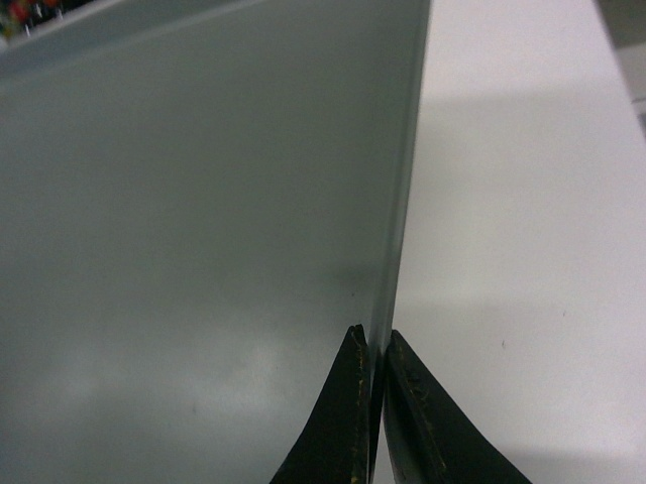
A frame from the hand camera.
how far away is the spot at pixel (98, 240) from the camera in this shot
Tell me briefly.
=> Estimated at 164 millimeters.
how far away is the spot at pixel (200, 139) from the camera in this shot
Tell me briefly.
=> Estimated at 162 millimeters.
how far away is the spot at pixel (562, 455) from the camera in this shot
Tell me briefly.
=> Estimated at 199 millimeters.
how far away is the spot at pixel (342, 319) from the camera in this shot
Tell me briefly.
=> Estimated at 115 millimeters.
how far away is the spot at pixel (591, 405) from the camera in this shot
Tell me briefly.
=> Estimated at 203 millimeters.
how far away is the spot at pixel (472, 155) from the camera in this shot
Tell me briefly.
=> Estimated at 285 millimeters.
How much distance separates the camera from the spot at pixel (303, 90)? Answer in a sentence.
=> It's 151 millimeters away.
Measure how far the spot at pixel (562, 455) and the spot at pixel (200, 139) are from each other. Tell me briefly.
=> approx 224 millimeters
